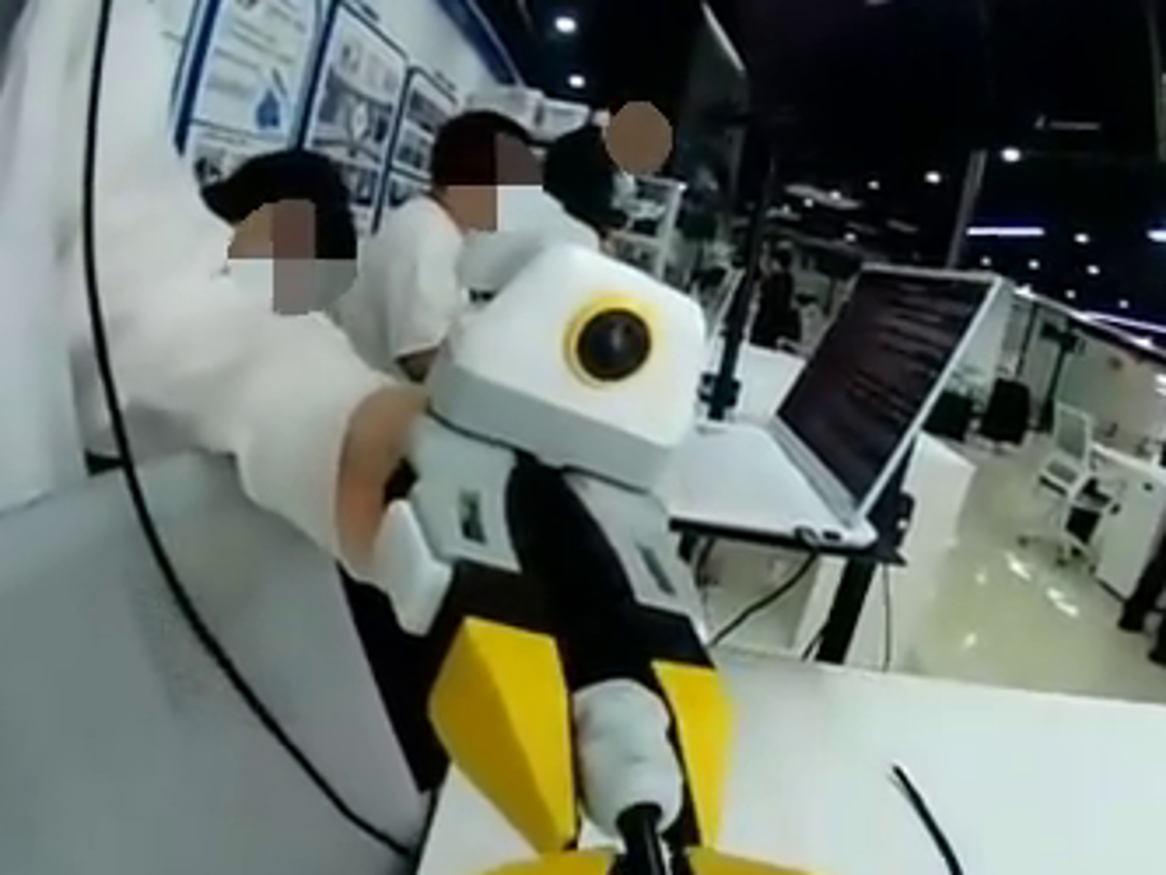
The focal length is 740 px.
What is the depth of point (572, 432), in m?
0.206
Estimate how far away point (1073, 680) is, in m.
2.495
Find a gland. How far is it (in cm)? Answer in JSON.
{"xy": [628, 775], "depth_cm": 12.9}
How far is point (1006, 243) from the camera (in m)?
4.858
